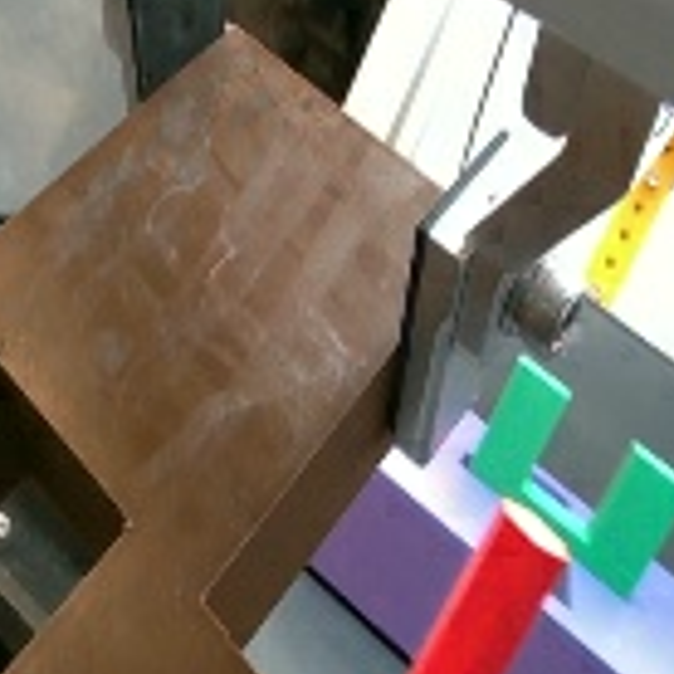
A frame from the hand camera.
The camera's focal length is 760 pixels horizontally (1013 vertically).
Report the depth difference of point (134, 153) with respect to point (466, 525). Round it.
-9 in.
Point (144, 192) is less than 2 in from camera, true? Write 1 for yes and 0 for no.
0
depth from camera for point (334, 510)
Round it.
Estimated at 5 in.
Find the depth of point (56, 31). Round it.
Depth: 22 in.
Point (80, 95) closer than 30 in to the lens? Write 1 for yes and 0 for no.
1
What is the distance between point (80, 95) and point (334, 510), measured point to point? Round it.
I get 20 in.
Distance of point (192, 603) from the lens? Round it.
About 4 in.
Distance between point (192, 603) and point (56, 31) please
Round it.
It's about 21 in.
